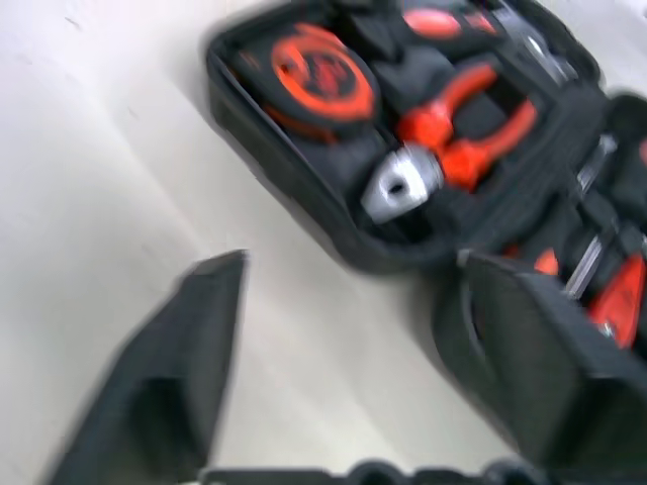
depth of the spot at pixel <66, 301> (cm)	13.2
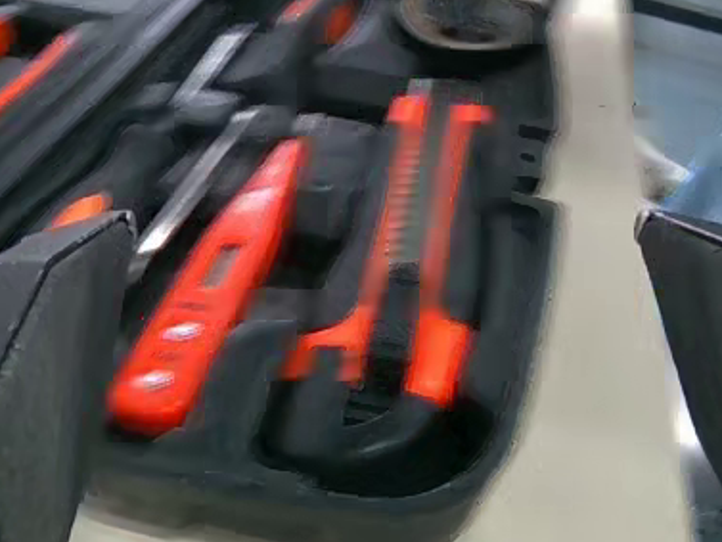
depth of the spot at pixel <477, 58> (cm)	26.8
